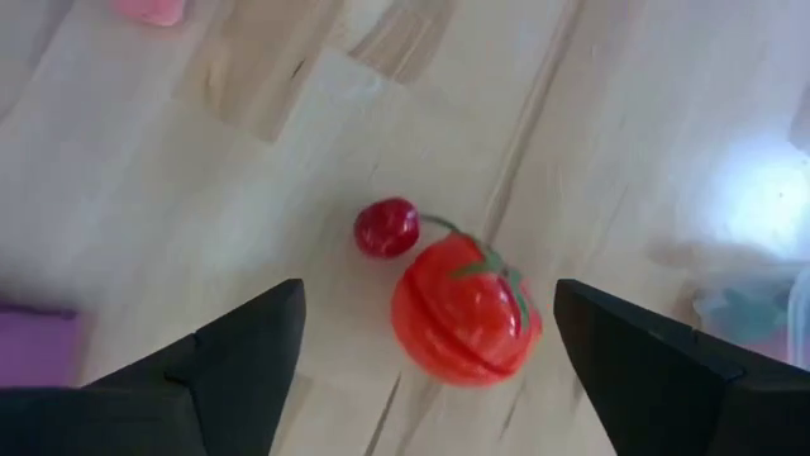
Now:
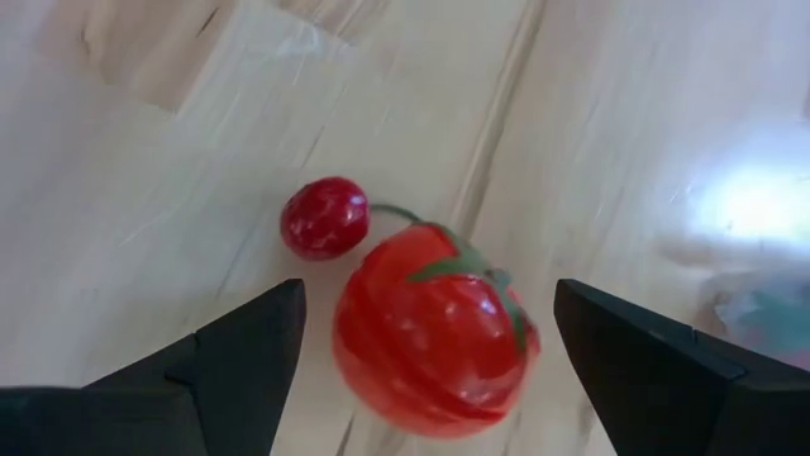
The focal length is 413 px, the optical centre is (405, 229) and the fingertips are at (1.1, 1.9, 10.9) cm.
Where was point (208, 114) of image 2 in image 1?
[296, 143]
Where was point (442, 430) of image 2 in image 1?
[468, 380]
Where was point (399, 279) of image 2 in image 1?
[440, 275]
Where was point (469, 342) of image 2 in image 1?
[490, 321]
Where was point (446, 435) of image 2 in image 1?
[471, 384]
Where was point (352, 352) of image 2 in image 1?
[405, 324]
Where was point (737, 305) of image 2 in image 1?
[711, 300]
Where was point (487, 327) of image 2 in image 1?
[504, 311]
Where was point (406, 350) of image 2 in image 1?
[445, 324]
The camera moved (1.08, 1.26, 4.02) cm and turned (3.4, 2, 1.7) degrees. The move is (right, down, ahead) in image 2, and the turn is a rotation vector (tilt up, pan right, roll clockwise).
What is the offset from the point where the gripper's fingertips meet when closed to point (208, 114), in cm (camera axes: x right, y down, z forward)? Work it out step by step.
Same point in image 1: (296, 143)
Lens distortion: small
With the camera's turn undone = (296, 143) rotated by (-3.4, -2, -1.7) degrees = (279, 171)
Disparity in x = 279 − 208 = 71 px
Pixels from centre = 279 − 405 = -126 px
Depth = (focal length × move right − pixels from centre × move ahead) / disparity = (413 × 1.08 − (-126) × 4.02) / 71 = (446.04 − (-506.52)) / 71 = 952.56 / 71 = 13.4 cm
Right of the camera = (x − centre x) × depth / focal length = (208 − 405) × 13.4 / 413 = -6.4 cm
Down from the camera = (y − centre y) × depth / focal length = (114 − 229) × 13.4 / 413 = -3.7 cm
Offset = (right, down, depth) − fingertips = (-6.4, -3.7, 13.4) − (1.1, 1.9, 10.9) = (-7.5, -5.6, 2.5) cm
Between the fingers? no
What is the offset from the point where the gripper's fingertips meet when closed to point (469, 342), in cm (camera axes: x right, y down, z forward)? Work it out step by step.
Same point in image 1: (490, 321)
Lens distortion: small, but the parallax is too slight for a reliable depth
Depth by eye ≈ 10.4 cm
Right of the camera = (x − centre x) × depth / focal length = (469 − 405) × 10.4 / 413 = 1.6 cm
Down from the camera = (y − centre y) × depth / focal length = (342 − 229) × 10.4 / 413 = 2.8 cm
Offset = (right, down, depth) − fingertips = (1.6, 2.8, 10.4) − (1.1, 1.9, 10.9) = (0.5, 0.9, -0.5) cm
Between the fingers? yes
